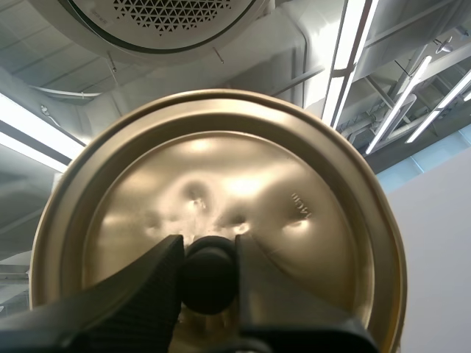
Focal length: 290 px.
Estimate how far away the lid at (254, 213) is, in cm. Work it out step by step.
Actual size ≈ 16.0 cm
Endpoints: (56, 188), (398, 232)
Apparent size = √((398 − 56)² + (232 − 188)²) = 345 px
Depth = focal length × actual size ÷ apparent size = 290 × 16.0 ÷ 345 = 13.4 cm
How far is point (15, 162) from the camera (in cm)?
124.3
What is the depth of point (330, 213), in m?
0.14
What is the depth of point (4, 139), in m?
0.86
